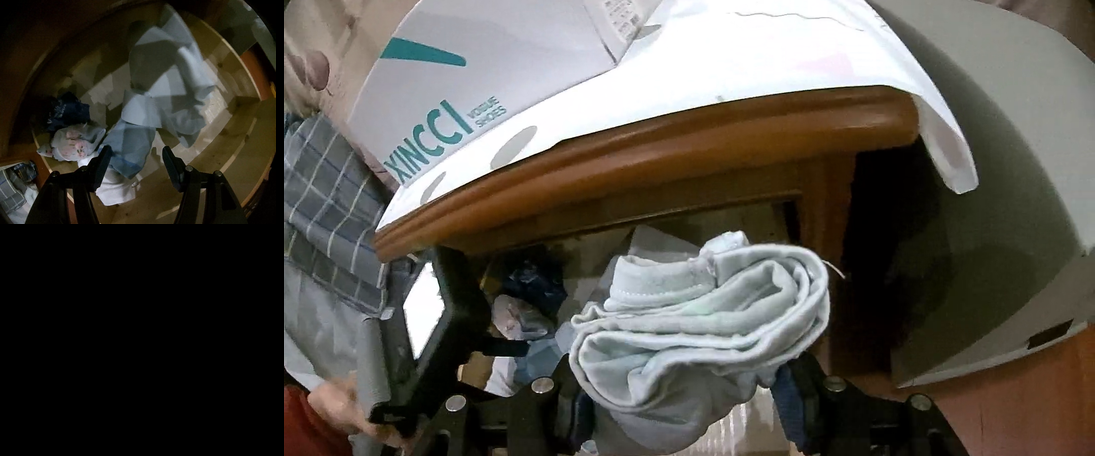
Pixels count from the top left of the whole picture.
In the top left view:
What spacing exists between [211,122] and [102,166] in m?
0.187

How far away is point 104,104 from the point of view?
17.6 cm

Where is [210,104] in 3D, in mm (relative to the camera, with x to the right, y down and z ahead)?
(139, -26, 162)

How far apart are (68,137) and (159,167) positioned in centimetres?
14.7

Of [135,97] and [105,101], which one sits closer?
[135,97]

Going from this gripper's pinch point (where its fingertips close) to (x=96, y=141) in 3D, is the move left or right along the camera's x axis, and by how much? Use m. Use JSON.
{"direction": "left", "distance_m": 0.049}

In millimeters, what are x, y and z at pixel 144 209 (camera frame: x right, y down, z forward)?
(13, 142, 122)

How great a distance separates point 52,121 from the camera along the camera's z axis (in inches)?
5.01

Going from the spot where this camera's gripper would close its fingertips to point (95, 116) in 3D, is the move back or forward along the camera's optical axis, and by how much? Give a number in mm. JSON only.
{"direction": "forward", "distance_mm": 45}

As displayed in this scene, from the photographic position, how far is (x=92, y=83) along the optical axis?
180mm

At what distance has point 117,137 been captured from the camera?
11.6 cm

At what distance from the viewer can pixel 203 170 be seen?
0.121 m

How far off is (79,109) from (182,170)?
0.160 meters

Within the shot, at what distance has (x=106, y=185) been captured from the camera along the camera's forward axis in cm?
12.1

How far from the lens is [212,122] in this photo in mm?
160

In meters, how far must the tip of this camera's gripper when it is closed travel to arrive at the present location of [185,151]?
0.093

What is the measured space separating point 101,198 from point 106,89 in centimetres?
18.1

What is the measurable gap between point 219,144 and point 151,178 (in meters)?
0.131

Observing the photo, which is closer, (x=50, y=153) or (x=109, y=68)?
(x=50, y=153)

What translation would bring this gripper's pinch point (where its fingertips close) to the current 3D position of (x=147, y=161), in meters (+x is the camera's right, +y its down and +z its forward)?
(0.018, 0.036, 0.035)

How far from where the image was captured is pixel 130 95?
11.5cm

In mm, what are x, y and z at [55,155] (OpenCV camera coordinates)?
(-122, 55, 119)

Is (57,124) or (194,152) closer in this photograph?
(57,124)

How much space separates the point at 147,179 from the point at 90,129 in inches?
5.02

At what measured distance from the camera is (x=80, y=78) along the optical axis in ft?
0.598
